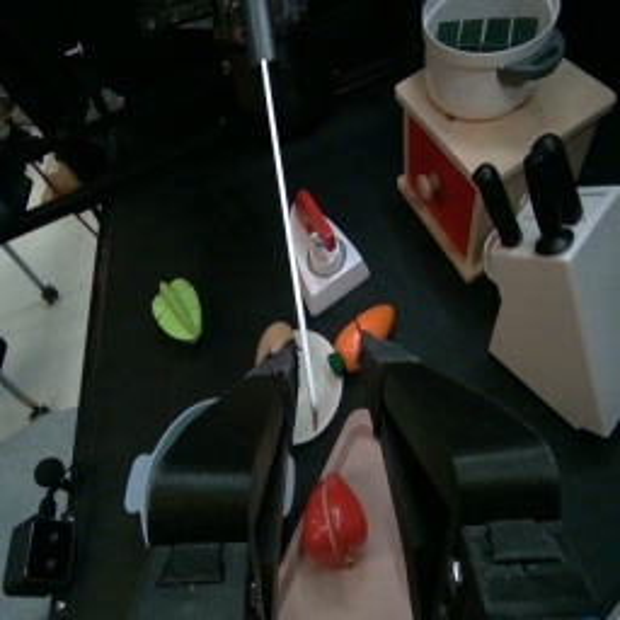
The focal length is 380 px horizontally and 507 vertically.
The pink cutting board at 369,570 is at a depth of 31.5 centimeters.
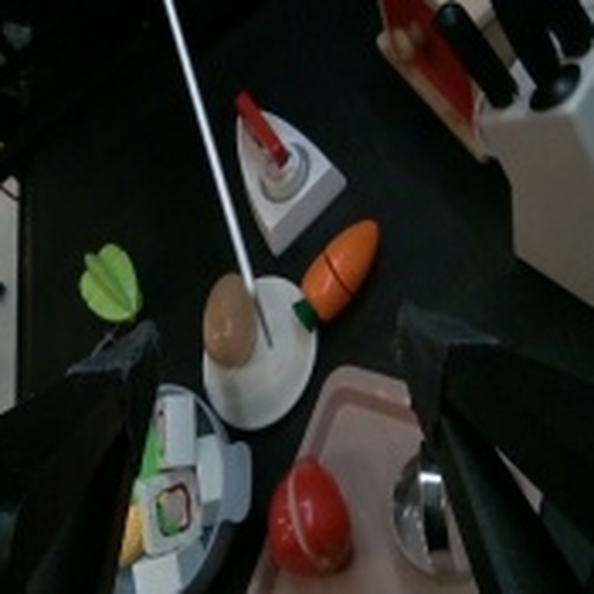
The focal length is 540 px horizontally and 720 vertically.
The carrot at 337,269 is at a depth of 40.5 centimeters.
